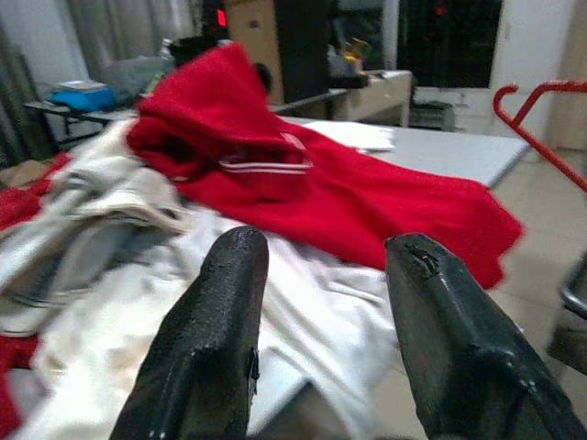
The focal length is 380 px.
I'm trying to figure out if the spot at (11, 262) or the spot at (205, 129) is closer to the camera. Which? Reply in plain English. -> The spot at (11, 262) is closer.
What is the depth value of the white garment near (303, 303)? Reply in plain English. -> The depth is 27.7 cm.
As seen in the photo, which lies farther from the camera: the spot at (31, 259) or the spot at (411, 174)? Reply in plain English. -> The spot at (411, 174) lies farther out.
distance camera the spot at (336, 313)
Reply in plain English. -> Looks like 28.3 cm.
